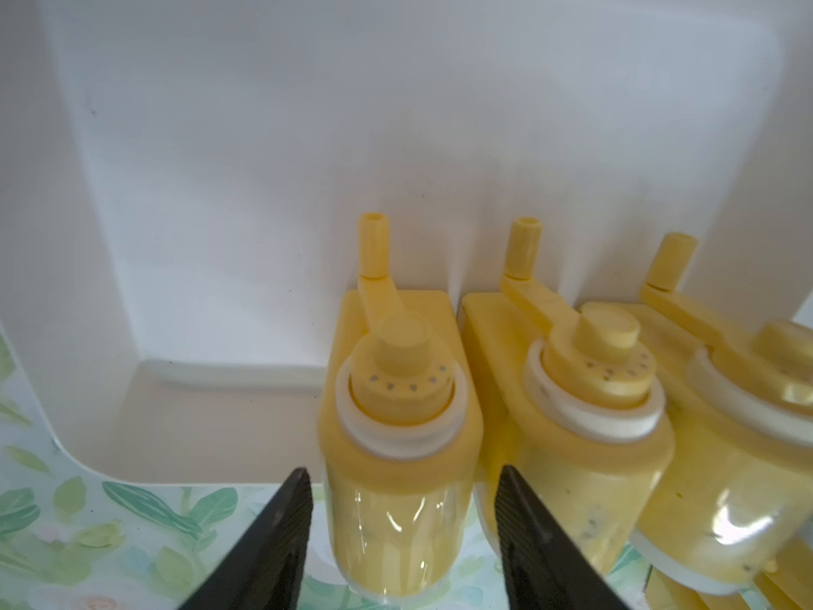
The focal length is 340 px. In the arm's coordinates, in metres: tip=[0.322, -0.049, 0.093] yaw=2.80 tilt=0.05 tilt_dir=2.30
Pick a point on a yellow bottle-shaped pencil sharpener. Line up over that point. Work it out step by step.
Yellow bottle-shaped pencil sharpener: pixel (399, 422)
Where the gripper would land: (408, 489)
Gap right in the picture ≈ -0.002 m
Gap up in the picture ≈ 0.027 m
Picture right, in the arm's axes = (cos(yaw), sin(yaw)) = (cos(2.80), sin(2.80)) = (-0.942, 0.335)
Picture up, in the arm's axes = (-sin(yaw), cos(yaw)) = (-0.335, -0.942)
Move = gap right × picture right + gap up × picture up = -0.002 × (-0.942, 0.335) + 0.027 × (-0.335, -0.942) = (-0.007, -0.026) m
Goal = tip + move = (0.322, -0.049) + (-0.007, -0.026) = (0.315, -0.075) m
Distance to move = √((-0.007)² + (-0.026)²) = 0.027 m
Lined up to begin with (within 0.02 m)? 0.027 ≥ 0.02, so no
